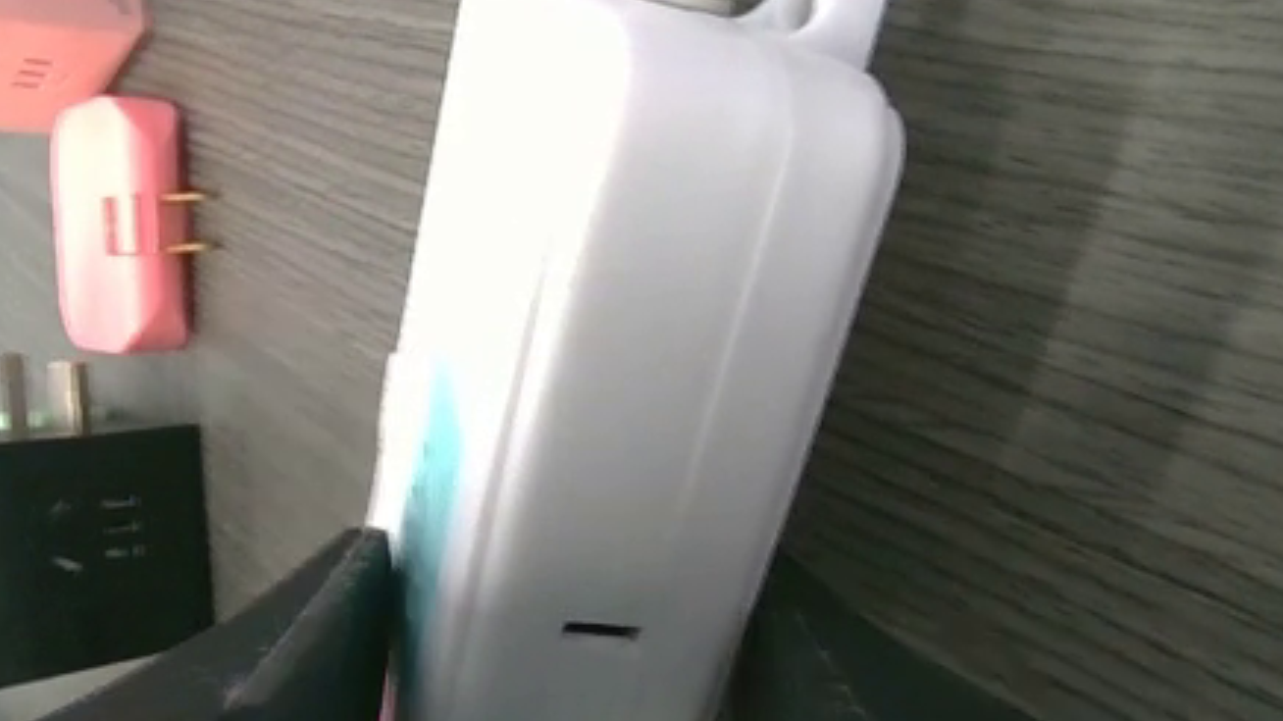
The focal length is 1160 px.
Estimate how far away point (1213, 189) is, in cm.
11.1
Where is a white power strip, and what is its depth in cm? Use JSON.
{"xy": [657, 189], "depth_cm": 9.4}
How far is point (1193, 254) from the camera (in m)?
0.113
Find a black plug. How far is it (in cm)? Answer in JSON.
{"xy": [57, 542], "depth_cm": 27.5}
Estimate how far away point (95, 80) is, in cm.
30.8
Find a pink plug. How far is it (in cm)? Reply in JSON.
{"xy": [122, 207], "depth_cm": 28.5}
